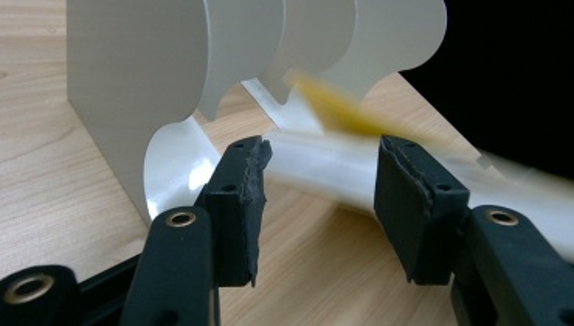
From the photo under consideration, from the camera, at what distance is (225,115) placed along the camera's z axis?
332mm

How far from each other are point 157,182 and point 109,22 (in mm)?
116

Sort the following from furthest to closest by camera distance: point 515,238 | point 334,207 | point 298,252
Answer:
point 334,207 → point 298,252 → point 515,238

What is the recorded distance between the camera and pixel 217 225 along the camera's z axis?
81 millimetres

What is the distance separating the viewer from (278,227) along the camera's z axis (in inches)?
10.91

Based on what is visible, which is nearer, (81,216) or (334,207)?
(81,216)

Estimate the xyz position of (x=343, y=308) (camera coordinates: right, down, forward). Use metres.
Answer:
(0.044, 0.113, 0.257)

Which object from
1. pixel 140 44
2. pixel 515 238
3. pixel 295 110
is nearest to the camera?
pixel 515 238

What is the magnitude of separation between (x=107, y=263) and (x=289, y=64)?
0.745 feet

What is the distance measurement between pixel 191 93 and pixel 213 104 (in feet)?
0.455

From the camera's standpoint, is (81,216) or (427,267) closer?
(427,267)

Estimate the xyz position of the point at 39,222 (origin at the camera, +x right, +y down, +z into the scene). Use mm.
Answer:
(-147, 36, 202)

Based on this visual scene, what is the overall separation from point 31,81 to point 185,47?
0.642 feet

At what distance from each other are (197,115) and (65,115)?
0.102 metres

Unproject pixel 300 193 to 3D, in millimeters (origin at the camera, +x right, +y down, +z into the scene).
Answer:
(12, 28, 312)

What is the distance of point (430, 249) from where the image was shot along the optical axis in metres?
0.080

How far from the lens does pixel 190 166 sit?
274 millimetres

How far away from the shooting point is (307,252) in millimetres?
275

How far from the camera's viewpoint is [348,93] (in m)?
0.387

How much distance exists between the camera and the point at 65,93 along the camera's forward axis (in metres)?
0.265

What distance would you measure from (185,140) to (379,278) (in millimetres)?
206

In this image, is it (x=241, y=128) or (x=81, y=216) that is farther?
(x=241, y=128)

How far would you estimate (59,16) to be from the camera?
31.2 cm
